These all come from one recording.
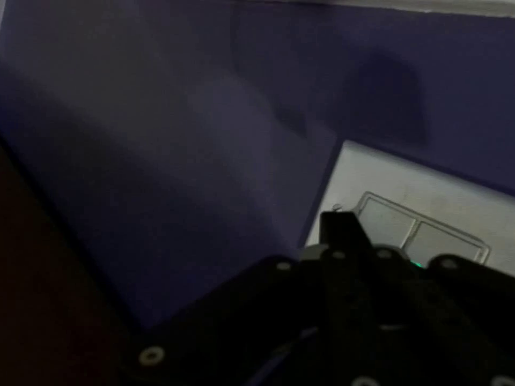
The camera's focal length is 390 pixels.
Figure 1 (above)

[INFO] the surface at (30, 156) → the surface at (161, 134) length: 42 cm
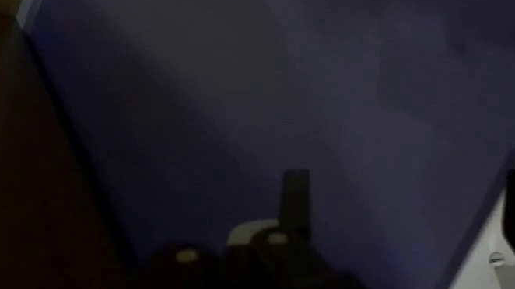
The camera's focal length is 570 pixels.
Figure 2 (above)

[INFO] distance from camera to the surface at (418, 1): 28 cm
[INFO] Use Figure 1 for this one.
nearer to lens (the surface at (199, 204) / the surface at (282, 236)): the surface at (282, 236)
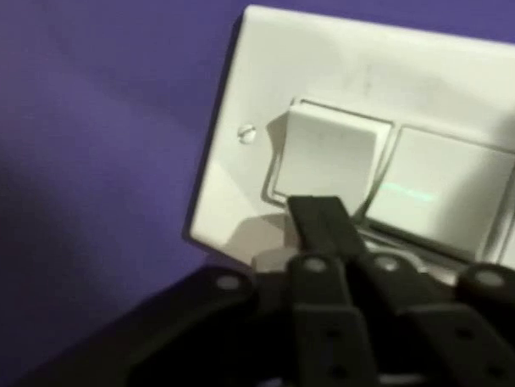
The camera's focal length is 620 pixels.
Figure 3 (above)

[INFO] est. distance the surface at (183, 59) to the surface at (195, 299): 11 cm
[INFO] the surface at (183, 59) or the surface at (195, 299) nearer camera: the surface at (195, 299)
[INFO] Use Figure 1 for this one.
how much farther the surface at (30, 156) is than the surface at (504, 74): 51 cm
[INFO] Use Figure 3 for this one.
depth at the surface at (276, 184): 18 cm
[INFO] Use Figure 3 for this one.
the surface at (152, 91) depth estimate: 22 cm
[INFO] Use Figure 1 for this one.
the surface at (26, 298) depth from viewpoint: 37 cm
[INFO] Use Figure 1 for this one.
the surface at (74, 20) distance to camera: 57 cm
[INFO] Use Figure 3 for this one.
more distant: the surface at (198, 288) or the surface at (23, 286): the surface at (23, 286)
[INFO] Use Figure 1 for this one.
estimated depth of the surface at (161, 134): 37 cm
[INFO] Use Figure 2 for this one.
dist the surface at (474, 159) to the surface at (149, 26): 44 cm
